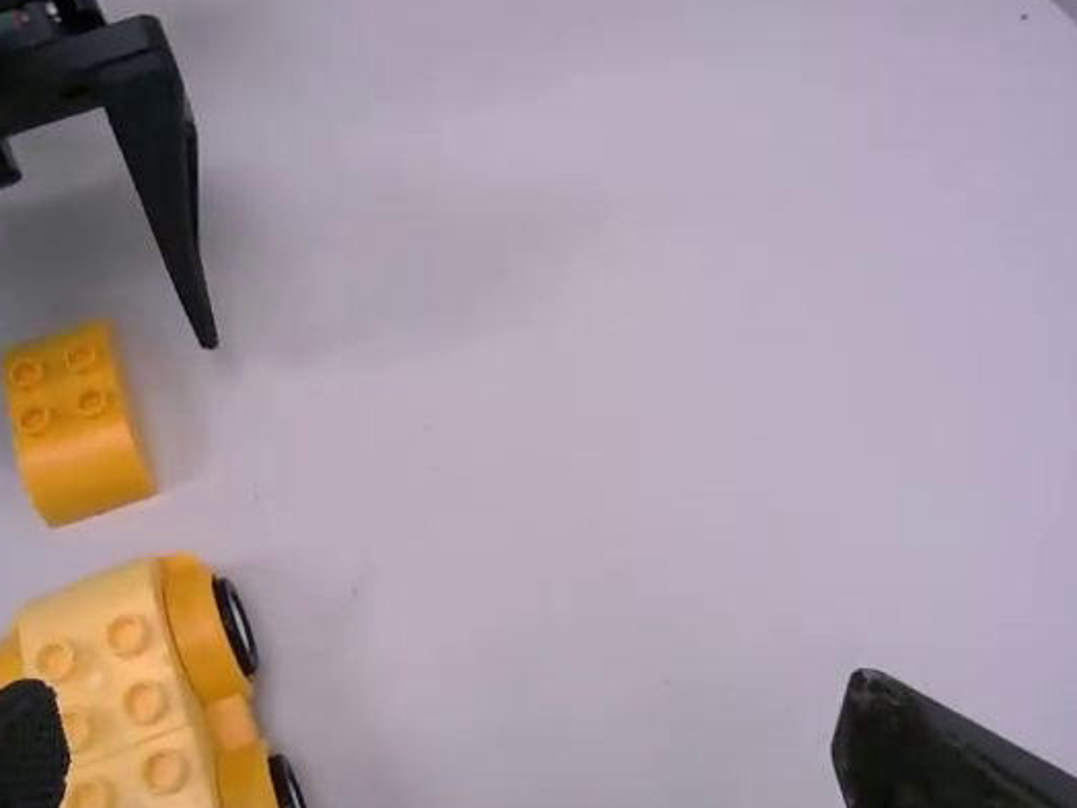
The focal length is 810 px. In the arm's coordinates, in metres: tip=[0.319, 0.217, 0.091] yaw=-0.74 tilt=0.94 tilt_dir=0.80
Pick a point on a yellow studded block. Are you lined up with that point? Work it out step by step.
Yellow studded block: at (81, 457)
Where the gripper would land, going straight down: (428, 793)
Error right in the image: about -0.099 m
Error up in the image: about 0.085 m
Image right, in the arm's axes = (cos(yaw), sin(yaw)) = (cos(-0.74), sin(-0.74)) = (0.738, -0.674)
Image up, in the arm's axes = (-sin(yaw), cos(yaw)) = (0.674, 0.738)
Move = error right * image right + error up * image up = -0.099 * (0.738, -0.674) + 0.085 * (0.674, 0.738) = (-0.016, 0.129) m
Target = tip + move = (0.319, 0.217) + (-0.016, 0.129) = (0.303, 0.346) m
Length of the move = sqrt((-0.016)^2 + 0.129^2) = 0.130 m
Lined up (within 0.02 m)? 0.130 >= 0.02, so no
